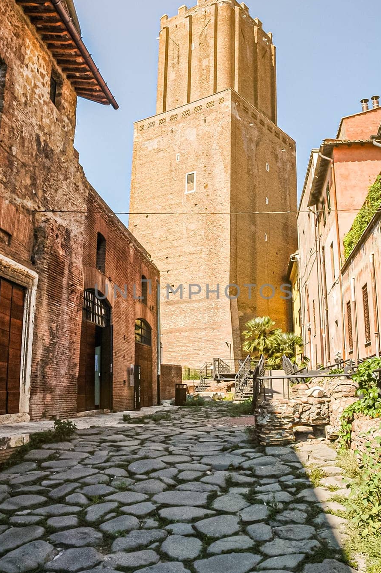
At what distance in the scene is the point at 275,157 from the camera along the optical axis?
3798 cm

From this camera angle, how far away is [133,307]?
15.3 meters

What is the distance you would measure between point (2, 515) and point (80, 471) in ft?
4.62

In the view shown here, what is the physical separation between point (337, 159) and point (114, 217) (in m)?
8.01

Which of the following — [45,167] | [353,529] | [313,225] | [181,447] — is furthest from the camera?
[313,225]

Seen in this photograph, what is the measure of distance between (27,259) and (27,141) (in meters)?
2.10

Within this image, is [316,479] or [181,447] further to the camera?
[181,447]

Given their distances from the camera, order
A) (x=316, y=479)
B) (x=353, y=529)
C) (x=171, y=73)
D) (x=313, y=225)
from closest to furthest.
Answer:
(x=353, y=529) < (x=316, y=479) < (x=313, y=225) < (x=171, y=73)

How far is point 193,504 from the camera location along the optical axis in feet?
14.3

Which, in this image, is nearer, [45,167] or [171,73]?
[45,167]

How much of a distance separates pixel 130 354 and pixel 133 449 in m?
8.02

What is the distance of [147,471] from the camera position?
18.2 feet

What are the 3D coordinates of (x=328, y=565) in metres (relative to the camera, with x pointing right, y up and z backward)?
(0.87, -1.76, -3.03)

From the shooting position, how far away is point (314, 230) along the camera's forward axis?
2200 cm

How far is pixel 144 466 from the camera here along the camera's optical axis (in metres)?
5.73

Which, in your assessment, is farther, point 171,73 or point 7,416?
point 171,73

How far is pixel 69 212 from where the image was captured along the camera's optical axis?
397 inches

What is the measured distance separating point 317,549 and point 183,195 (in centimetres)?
3203

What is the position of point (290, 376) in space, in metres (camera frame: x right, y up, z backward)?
(1.45, -1.31, -7.01)

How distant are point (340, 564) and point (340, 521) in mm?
764

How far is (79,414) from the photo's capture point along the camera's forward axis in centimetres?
1082

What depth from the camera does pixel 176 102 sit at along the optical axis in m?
36.9

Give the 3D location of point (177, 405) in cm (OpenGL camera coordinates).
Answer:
(-46, -422, -1716)
